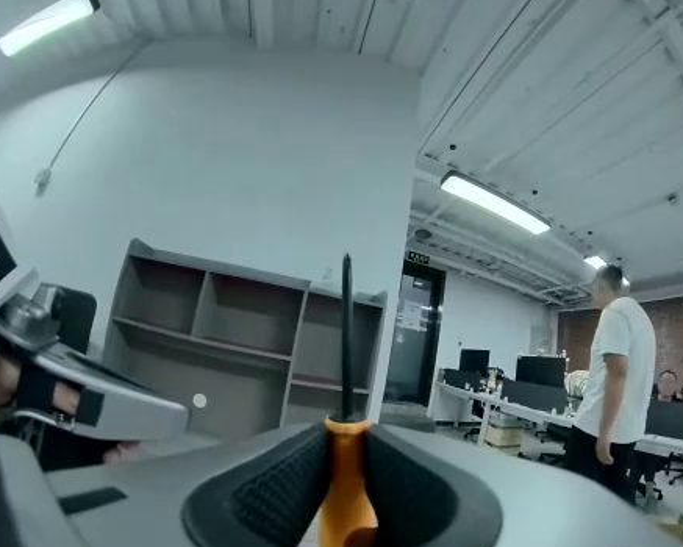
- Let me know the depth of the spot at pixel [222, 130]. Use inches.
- About 37.2in
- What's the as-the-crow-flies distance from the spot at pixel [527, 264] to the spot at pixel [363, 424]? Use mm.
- About 3964mm
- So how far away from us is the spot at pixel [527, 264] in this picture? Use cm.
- About 294.8cm
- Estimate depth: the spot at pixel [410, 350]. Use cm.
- About 345.6cm
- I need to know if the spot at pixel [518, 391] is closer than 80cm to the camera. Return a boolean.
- False
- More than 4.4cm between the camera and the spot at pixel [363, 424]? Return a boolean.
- True
